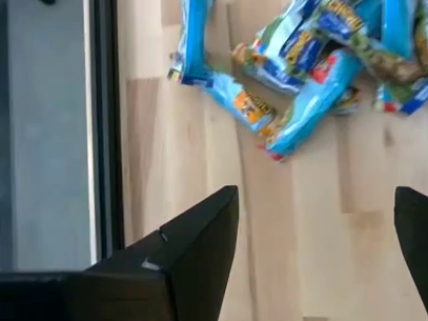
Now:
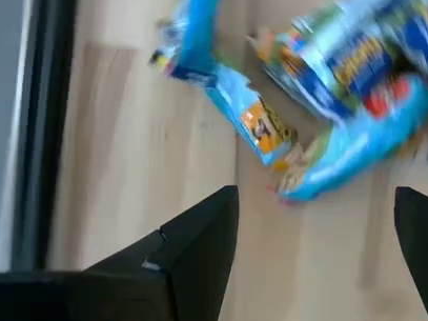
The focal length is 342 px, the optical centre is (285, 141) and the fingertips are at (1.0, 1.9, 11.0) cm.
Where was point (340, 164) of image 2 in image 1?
[303, 118]
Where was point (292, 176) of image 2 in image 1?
[273, 134]
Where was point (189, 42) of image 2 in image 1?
[189, 58]
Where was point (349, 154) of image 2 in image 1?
[308, 111]
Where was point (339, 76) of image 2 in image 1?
[289, 60]
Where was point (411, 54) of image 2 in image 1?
[334, 36]
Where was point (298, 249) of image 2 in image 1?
[292, 192]
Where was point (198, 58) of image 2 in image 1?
[197, 68]
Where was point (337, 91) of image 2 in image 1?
[290, 70]
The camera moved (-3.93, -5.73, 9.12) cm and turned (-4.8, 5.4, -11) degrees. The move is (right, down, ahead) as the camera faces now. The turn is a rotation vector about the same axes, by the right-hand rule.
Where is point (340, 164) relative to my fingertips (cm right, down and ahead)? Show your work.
Match in image 1: (303, 118)
Lens distortion: small
Corrected for the turn = (303, 118) rotated by (4.8, -5.4, 11) degrees = (278, 90)
Shift in y = 90 - 164 = -74 px
Pixels from centre = 90 - 141 = -51 px
Depth = (focal length * move down - pixels from centre * move ahead) / shift = (342 * (-5.73) - (-51) * 9.12) / (-74) = (-1959.66 - (-465.12)) / (-74) = -1494.54 / (-74) = 20.2 cm
Right of the camera = (x - centre x) * depth / focal length = (340 - 285) * 20.2 / 342 = 3.2 cm
Down from the camera = (y - centre y) * depth / focal length = (164 - 141) * 20.2 / 342 = 1.4 cm
From the fingertips = (right, down, depth) - fingertips = (3.2, 1.4, 20.2) - (1.0, 1.9, 11.0) = (2.2, -0.5, 9.2) cm
If I closed now, would that point be between the fingertips? no
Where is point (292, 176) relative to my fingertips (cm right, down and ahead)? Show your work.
Match in image 1: (273, 134)
Lens distortion: small
Corrected for the turn = (273, 134) rotated by (4.8, -5.4, 11) degrees = (245, 100)
Shift in y = 100 - 176 = -76 px
Pixels from centre = 100 - 141 = -41 px
Depth = (focal length * move down - pixels from centre * move ahead) / shift = (342 * (-5.73) - (-41) * 9.12) / (-76) = (-1959.66 - (-373.92)) / (-76) = -1585.74 / (-76) = 20.9 cm
Right of the camera = (x - centre x) * depth / focal length = (292 - 285) * 20.9 / 342 = 0.4 cm
Down from the camera = (y - centre y) * depth / focal length = (176 - 141) * 20.9 / 342 = 2.1 cm
From the fingertips = (right, down, depth) - fingertips = (0.4, 2.1, 20.9) - (1.0, 1.9, 11.0) = (-0.6, 0.2, 9.9) cm
If I closed now, would that point be between the fingertips? no
